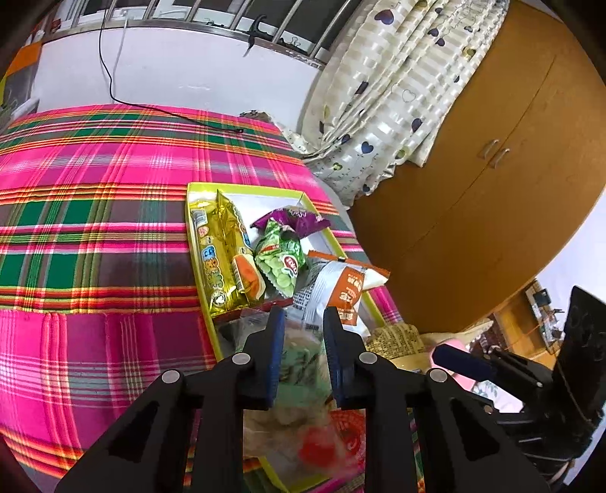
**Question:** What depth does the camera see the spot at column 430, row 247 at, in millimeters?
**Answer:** 816mm or so.

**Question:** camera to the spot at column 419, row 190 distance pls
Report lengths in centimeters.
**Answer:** Roughly 84.1cm from the viewpoint.

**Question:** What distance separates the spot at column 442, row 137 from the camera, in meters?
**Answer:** The spot at column 442, row 137 sits about 0.724m away.

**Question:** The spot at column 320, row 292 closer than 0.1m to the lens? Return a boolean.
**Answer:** false

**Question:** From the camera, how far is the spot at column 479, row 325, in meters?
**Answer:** The camera is 0.705m from the spot at column 479, row 325.

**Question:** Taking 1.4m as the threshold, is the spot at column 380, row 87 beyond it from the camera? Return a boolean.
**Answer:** false

